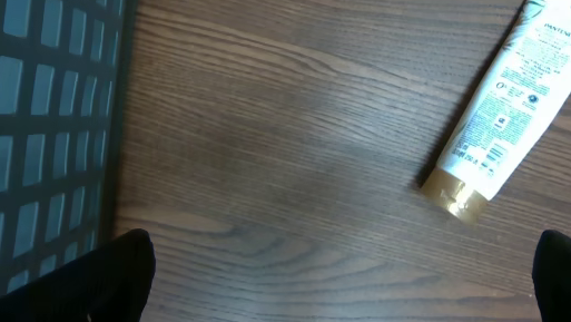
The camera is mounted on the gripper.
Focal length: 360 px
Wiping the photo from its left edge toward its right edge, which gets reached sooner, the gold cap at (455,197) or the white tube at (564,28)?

the gold cap

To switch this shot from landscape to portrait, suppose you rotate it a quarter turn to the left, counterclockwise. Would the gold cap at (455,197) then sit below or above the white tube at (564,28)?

below

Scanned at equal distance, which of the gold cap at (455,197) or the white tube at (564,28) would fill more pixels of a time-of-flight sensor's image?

the white tube

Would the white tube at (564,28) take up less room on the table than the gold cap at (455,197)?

no

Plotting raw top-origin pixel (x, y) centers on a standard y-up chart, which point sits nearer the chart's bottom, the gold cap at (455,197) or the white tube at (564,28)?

the white tube

